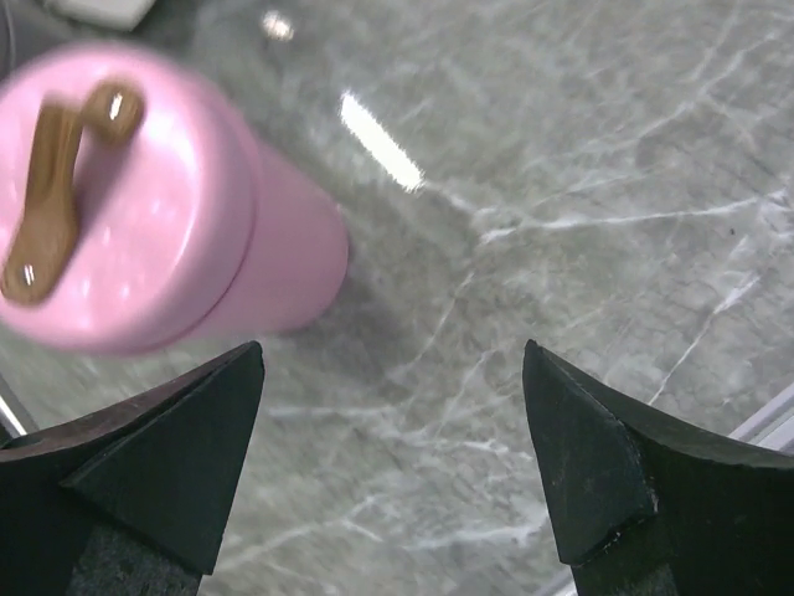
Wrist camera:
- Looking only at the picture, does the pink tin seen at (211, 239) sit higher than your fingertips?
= yes
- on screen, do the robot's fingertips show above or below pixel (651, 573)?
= above
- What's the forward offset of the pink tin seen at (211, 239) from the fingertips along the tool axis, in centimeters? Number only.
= 3.2
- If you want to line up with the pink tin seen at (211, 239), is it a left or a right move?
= left
